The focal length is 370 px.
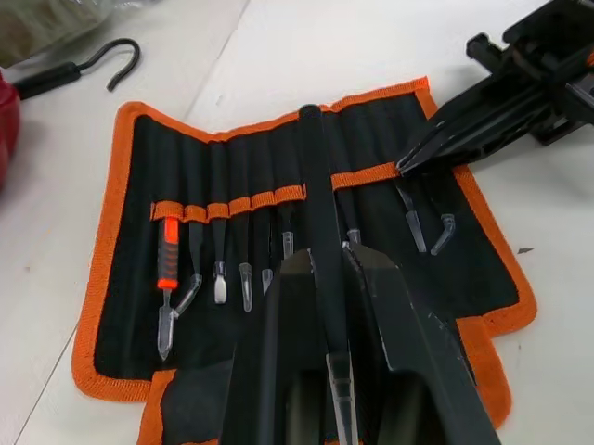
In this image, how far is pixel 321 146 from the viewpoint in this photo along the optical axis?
13.3 centimetres

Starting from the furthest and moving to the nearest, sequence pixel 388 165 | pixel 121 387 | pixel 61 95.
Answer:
pixel 61 95 → pixel 388 165 → pixel 121 387

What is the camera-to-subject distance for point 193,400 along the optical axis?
159 millimetres

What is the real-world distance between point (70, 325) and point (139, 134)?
11.8 centimetres

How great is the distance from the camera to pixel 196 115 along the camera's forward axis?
286 millimetres

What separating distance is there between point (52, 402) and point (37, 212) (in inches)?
5.93

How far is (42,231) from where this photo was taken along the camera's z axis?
0.260 meters

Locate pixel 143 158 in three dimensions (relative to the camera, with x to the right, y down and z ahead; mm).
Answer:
(-92, -38, 217)

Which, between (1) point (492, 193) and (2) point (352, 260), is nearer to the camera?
(2) point (352, 260)

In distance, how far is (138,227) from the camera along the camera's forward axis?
0.198 metres

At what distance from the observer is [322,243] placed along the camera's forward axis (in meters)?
0.105

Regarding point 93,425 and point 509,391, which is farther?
point 93,425

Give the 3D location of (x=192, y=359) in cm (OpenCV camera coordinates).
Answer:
(-5.0, 6.6, 17.5)

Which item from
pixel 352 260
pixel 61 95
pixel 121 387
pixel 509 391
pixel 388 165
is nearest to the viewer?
pixel 352 260

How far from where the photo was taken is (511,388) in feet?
0.475

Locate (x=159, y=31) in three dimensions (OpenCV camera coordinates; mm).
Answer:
(-147, -202, 385)

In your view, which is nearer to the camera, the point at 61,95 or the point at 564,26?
the point at 564,26

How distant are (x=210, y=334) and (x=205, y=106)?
0.187 metres

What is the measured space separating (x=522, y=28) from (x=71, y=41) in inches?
14.99

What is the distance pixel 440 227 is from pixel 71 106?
35.3cm

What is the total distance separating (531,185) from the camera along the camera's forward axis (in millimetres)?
191

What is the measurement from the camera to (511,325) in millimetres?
153

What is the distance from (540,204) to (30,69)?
1.417 feet
